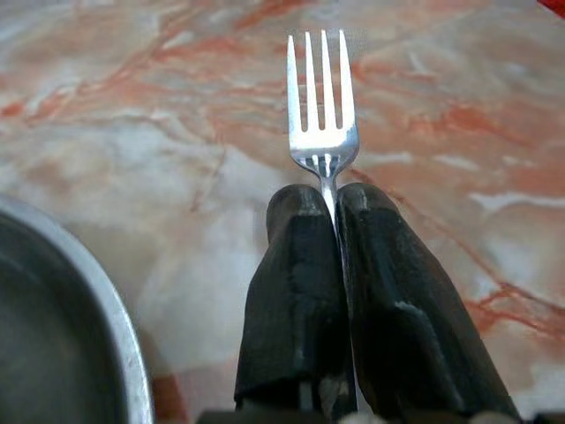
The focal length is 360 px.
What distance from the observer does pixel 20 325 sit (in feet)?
0.371

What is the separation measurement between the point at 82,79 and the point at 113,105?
0.039m

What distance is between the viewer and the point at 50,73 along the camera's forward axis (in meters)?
0.229

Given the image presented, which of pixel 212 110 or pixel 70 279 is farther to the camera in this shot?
pixel 212 110

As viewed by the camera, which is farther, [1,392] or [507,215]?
[507,215]

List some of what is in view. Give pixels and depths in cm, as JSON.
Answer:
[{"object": "silver fork", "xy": [323, 141], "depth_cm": 12.8}]

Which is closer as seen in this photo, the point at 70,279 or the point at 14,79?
the point at 70,279

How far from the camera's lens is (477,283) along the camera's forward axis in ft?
0.473

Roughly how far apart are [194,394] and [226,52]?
0.746 ft

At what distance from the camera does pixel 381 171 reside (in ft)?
0.604

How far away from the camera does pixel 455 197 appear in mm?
175

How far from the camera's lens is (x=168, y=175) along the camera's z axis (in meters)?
0.174

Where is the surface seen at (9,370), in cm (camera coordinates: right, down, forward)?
(-8.3, 4.9, 10.7)

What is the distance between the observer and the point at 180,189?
0.168 m

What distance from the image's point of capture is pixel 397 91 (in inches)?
9.30

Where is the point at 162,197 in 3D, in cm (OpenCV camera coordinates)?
(-5.5, -0.5, 16.5)

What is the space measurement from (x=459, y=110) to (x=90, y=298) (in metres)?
0.229

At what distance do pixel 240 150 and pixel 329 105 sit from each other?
71 millimetres
